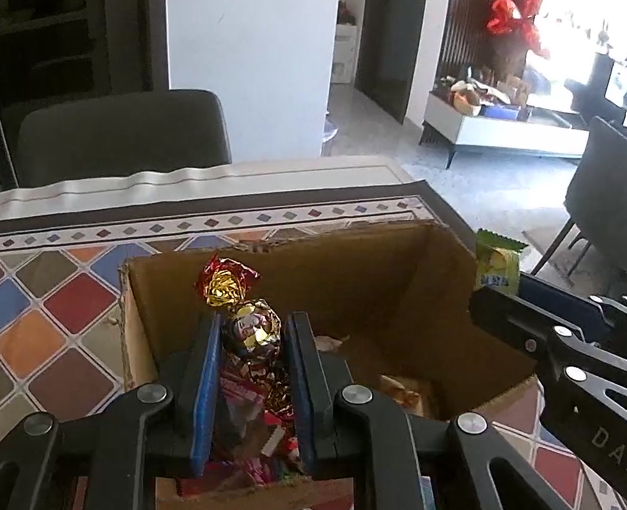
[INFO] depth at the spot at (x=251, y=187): 0.56 meters
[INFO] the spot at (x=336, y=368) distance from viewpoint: 0.10 meters
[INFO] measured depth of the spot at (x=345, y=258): 0.27 meters
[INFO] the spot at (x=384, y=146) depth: 2.45 meters
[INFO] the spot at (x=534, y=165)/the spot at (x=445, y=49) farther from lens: the spot at (x=534, y=165)
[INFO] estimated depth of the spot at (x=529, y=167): 2.61 meters
